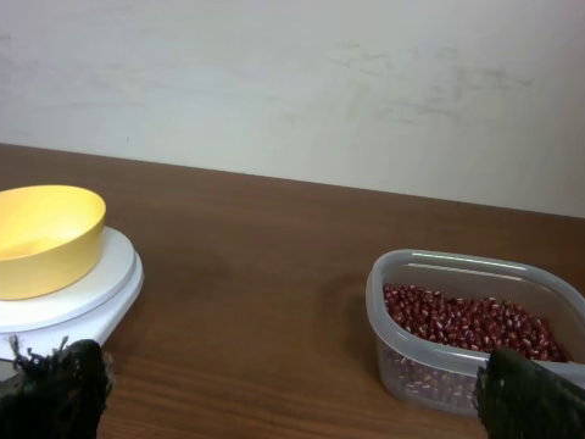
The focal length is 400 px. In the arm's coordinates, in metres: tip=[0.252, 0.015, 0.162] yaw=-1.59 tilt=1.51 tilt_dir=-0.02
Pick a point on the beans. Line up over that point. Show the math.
Beans: pixel (530, 337)
Going straight down, the gripper lands: below the picture
Error right in the picture ~ 0.185 m
Error up in the picture ~ 0.155 m
Picture right, in the arm's axes = (cos(yaw), sin(yaw)) = (cos(-1.59), sin(-1.59)) = (-0.019, -1.000)
Picture up, in the arm's axes = (-sin(yaw), cos(yaw)) = (1.000, -0.019)
Move = error right * picture right + error up * picture up = 0.185 * (-0.019, -1.000) + 0.155 * (1.000, -0.019) = (0.151, -0.188) m
New position = tip + move = (0.252, 0.015) + (0.151, -0.188) = (0.403, -0.173) m
Distance to move = sqrt(0.151**2 + (-0.188)**2) = 0.241 m
Lined up before the move (within 0.02 m)? 0.241 >= 0.02, so no
